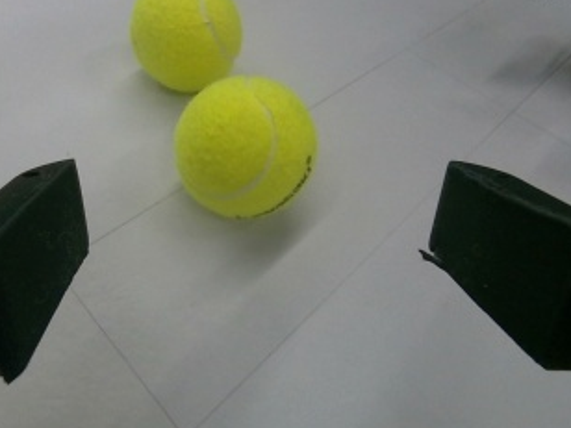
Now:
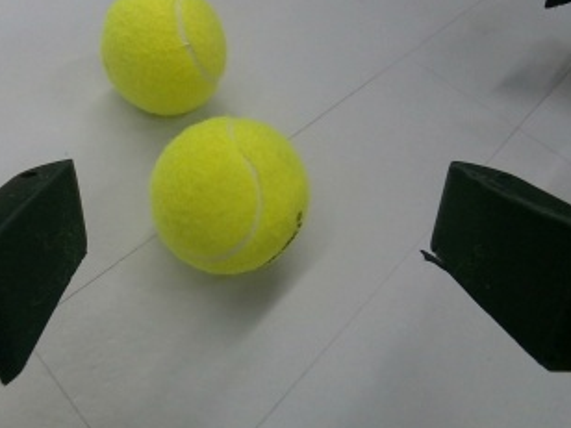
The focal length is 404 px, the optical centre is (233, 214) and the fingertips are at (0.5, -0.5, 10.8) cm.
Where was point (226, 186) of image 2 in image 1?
[244, 125]
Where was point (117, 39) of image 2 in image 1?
[146, 17]
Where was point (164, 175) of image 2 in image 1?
[188, 121]
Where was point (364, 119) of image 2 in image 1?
[368, 100]
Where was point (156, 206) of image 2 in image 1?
[181, 150]
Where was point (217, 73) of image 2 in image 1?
[234, 51]
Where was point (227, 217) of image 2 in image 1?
[244, 152]
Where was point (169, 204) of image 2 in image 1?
[193, 144]
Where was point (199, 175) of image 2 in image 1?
[220, 116]
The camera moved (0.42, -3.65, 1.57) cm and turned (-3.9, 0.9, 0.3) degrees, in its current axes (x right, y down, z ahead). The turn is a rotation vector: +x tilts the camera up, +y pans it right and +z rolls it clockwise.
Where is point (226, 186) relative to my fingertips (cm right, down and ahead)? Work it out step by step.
In image 1: (244, 125)
Lens distortion: small
Without the rotation = (244, 125) rotated by (3.9, -0.9, -0.3) degrees = (237, 96)
Parallax in y = 96 - 186 = -90 px
Pixels from centre = 96 - 214 = -118 px
Depth = (focal length * move down - pixels from centre * move ahead) / parallax = (404 * (-3.65) - (-118) * 1.57) / (-90) = (-1474.6 - (-185.26)) / (-90) = -1289.34 / (-90) = 14.3 cm
Right of the camera = (x - centre x) * depth / focal length = (226 - 233) * 14.3 / 404 = -0.2 cm
Down from the camera = (y - centre y) * depth / focal length = (186 - 214) * 14.3 / 404 = -1.0 cm
From the fingertips = (right, down, depth) - fingertips = (-0.2, -1.0, 14.3) - (0.5, -0.5, 10.8) = (-0.7, -0.5, 3.5) cm
Between the fingers? no
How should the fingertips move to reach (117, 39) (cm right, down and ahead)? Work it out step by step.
In image 1: (146, 17)
Lens distortion: small
Without the rotation = (146, 17) rotated by (3.9, -0.9, -0.3) degrees = (135, -19)
Parallax in y = -19 - 39 = -58 px
Pixels from centre = -19 - 214 = -233 px
Depth = (focal length * move down - pixels from centre * move ahead) / parallax = (404 * (-3.65) - (-233) * 1.57) / (-58) = (-1474.6 - (-365.81)) / (-58) = -1108.79 / (-58) = 19.1 cm
Right of the camera = (x - centre x) * depth / focal length = (117 - 233) * 19.1 / 404 = -5.5 cm
Down from the camera = (y - centre y) * depth / focal length = (39 - 214) * 19.1 / 404 = -8.3 cm
From the fingertips = (right, down, depth) - fingertips = (-5.5, -8.3, 19.1) - (0.5, -0.5, 10.8) = (-6.0, -7.8, 8.3) cm
Between the fingers? no
